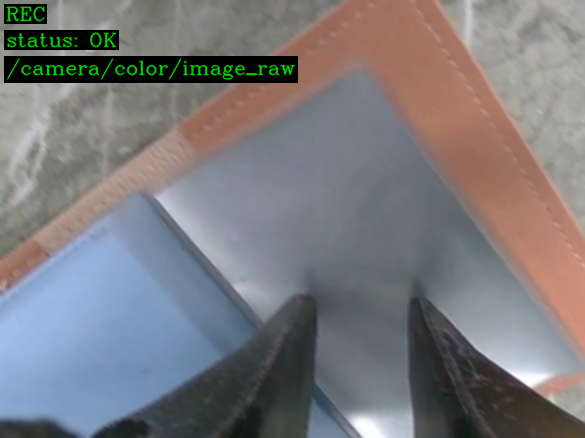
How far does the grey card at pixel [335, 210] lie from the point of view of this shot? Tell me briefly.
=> 15.3 centimeters from the camera.
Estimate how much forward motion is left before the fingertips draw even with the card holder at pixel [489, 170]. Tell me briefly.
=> Approximately 2.8 centimeters.
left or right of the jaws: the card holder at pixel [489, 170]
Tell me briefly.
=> Easy: right.
